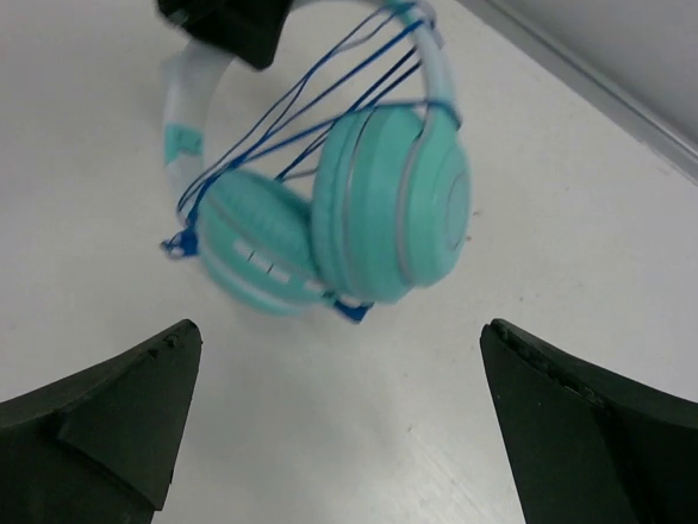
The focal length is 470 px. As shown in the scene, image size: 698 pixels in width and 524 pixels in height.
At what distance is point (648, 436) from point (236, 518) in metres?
0.35

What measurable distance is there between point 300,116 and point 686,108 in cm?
39.7

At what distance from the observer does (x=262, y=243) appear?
0.687ft

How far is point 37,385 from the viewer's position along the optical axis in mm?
373

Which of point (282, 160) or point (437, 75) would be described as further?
point (282, 160)

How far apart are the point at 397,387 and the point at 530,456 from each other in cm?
27.4

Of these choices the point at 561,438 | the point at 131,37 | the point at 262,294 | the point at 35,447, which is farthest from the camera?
the point at 131,37

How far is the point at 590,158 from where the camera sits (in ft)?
1.49

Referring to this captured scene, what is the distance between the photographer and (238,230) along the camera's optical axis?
213 millimetres

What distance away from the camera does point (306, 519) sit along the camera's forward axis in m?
0.35

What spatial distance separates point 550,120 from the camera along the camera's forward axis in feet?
1.53

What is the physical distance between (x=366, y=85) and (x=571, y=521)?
44.4cm

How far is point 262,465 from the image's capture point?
0.36m

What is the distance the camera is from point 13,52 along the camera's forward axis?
1.556ft

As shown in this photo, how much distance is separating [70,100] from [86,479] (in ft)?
1.58

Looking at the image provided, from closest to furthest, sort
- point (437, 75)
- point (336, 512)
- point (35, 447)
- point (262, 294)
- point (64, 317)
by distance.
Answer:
point (35, 447) → point (437, 75) → point (262, 294) → point (336, 512) → point (64, 317)

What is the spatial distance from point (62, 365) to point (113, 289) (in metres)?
0.07

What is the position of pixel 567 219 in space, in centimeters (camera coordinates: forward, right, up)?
(43.1, 20.2, 3.9)

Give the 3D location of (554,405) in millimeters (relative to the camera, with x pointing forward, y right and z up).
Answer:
(98, 43, -30)

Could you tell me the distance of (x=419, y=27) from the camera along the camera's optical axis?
20.8 centimetres

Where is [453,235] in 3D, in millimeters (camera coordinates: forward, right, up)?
(210, 47, 12)

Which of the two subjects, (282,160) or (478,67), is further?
(478,67)

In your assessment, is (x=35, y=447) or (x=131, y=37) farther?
(x=131, y=37)
